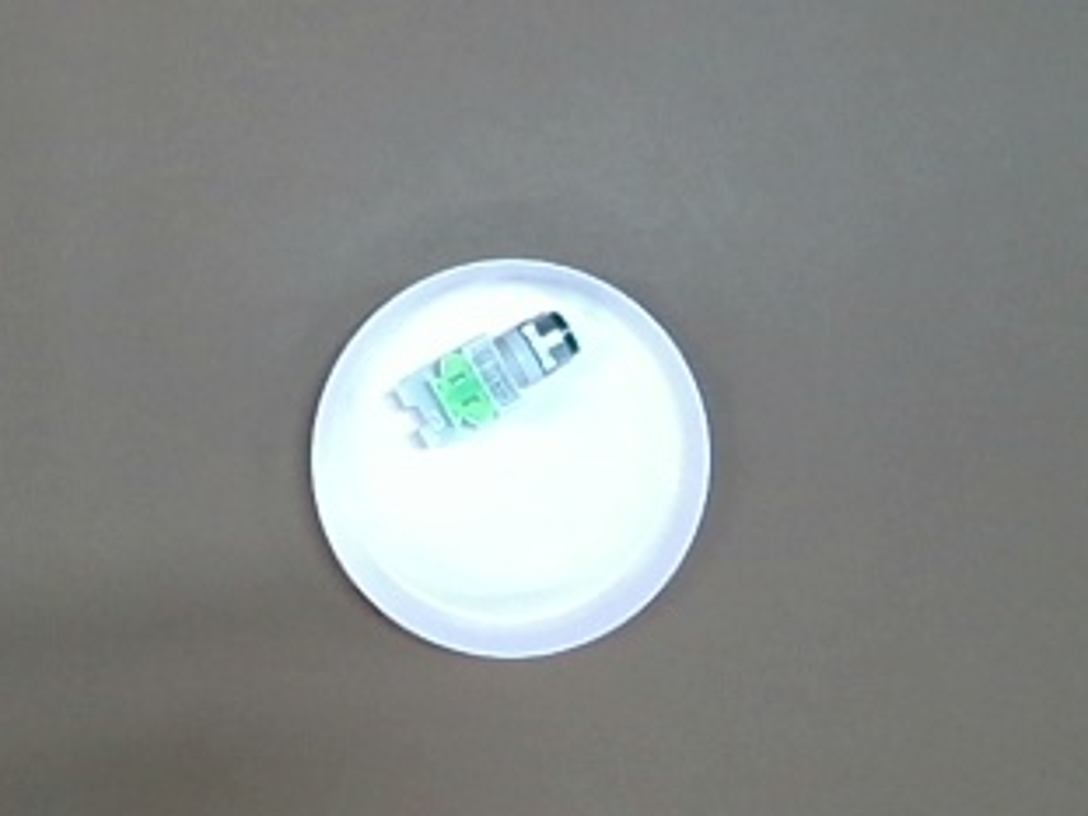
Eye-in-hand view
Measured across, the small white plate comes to 184 mm.
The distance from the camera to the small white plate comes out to 640 mm.
